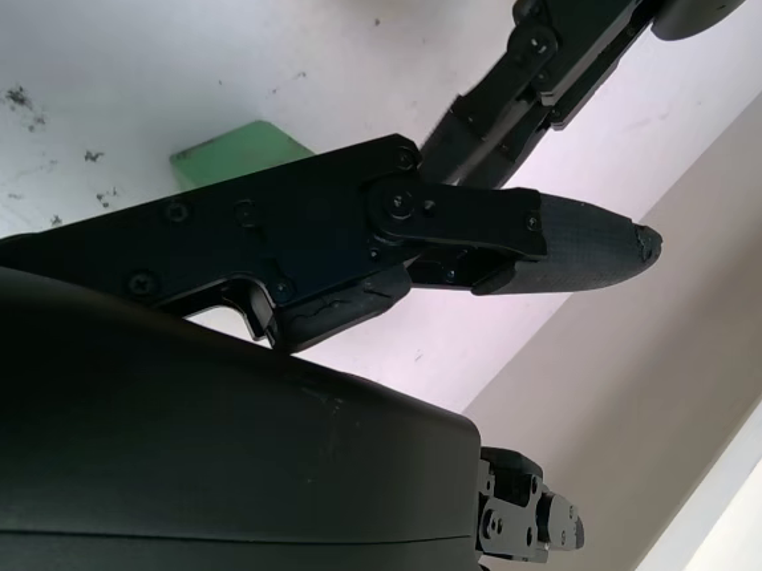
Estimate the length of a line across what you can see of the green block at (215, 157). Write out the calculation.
Physical span ~ 5.1 cm
Edge pixels: (173, 169), (290, 137)
Span in pixels = sqrt((290 - 173)**2 + (169 - 137)**2) = 121 px
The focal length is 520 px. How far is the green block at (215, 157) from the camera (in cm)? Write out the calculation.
Distance = focal length * physical span / span in pixels = 520 * 5.1 / 121 = 21.9 cm
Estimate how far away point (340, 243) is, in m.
0.087
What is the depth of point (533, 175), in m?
0.473
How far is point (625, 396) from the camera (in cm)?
83.6
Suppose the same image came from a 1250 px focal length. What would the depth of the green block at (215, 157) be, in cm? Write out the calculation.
Distance = focal length * physical span / span in pixels = 1250 * 5.1 / 121 = 52.7 cm
